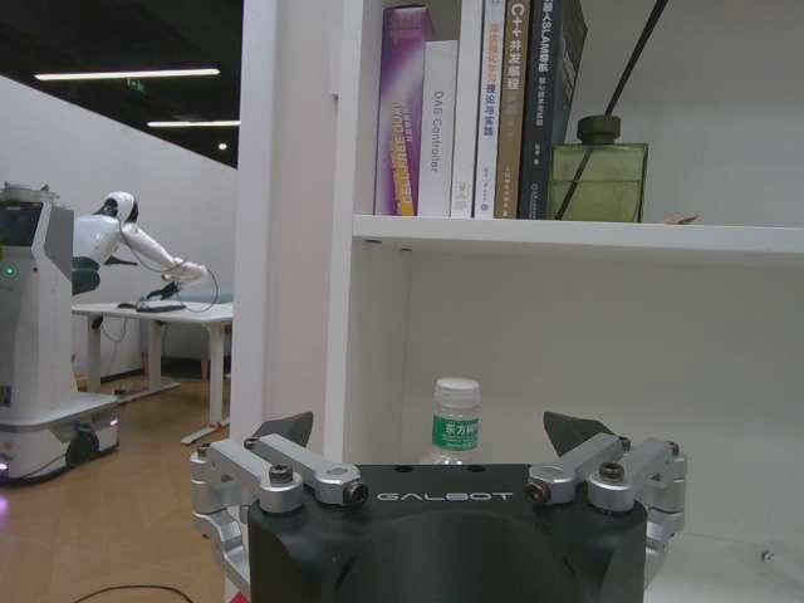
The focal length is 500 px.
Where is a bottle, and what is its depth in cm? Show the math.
Position in the image: (456, 415)
Edge pixels: (433, 418), (477, 427)
Size in pixels = sqrt((477 - 433)^2 + (427 - 418)^2) = 45 px
Real size ≈ 4.0 cm
Depth = focal length * real size / size in pixels = 500 * 4.0 / 45 = 44.4 cm
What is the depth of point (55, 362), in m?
2.281
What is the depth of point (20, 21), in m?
5.248
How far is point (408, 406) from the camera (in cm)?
66.3
